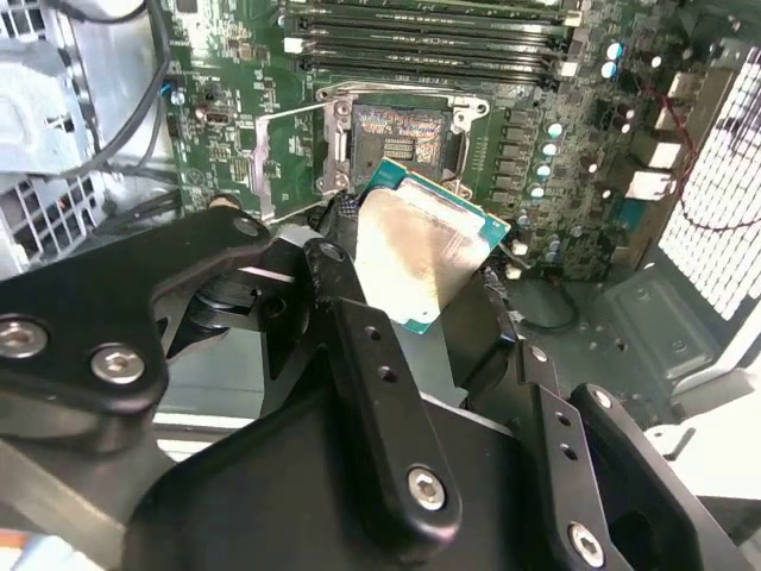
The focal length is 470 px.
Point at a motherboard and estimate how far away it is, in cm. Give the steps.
Position in the image: (511, 101)
Edge pixels: (173, 139), (678, 139)
Size in the image = 678 − 173 = 505 px
True size ≈ 30.1 cm
Distance from the camera = focal length × true size ÷ size in the image = 470 × 30.1 ÷ 505 = 28.0 cm
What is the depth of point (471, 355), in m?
0.134
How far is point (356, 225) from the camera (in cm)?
13.3
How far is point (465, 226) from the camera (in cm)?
14.0
